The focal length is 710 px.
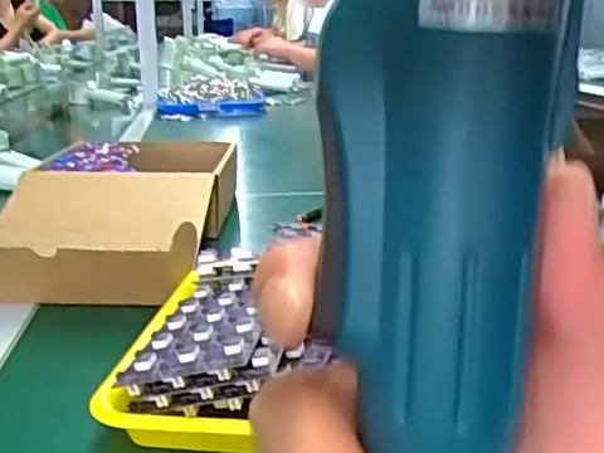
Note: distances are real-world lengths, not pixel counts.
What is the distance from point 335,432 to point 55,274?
468 mm

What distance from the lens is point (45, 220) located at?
0.69m

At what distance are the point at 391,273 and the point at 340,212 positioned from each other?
0.051 ft

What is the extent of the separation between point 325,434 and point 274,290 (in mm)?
30

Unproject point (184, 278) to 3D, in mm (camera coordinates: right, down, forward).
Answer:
(-91, 40, 548)

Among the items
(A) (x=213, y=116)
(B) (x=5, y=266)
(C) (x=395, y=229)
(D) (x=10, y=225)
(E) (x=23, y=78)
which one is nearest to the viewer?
(C) (x=395, y=229)

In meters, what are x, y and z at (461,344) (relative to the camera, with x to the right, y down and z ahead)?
(0.029, 0.022, 0.131)

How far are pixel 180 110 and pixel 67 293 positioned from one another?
106.6 cm

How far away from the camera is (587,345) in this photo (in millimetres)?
135

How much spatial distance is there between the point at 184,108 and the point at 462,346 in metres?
1.53

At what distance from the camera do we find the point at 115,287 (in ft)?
1.88

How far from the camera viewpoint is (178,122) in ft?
5.16

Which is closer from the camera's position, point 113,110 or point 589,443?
point 589,443

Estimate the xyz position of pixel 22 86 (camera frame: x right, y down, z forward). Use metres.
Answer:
(-0.897, -0.450, 2.262)

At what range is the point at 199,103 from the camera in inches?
63.59

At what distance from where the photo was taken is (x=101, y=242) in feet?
2.18

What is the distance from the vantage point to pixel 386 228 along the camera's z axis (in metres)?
0.13

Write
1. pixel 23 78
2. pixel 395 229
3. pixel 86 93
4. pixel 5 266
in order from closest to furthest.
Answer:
pixel 395 229
pixel 5 266
pixel 86 93
pixel 23 78

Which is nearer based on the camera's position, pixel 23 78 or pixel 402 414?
pixel 402 414

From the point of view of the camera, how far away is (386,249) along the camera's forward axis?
133mm

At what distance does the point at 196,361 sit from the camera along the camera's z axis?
0.39 metres

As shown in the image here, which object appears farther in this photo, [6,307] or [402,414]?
[6,307]

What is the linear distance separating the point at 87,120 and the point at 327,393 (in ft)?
6.19
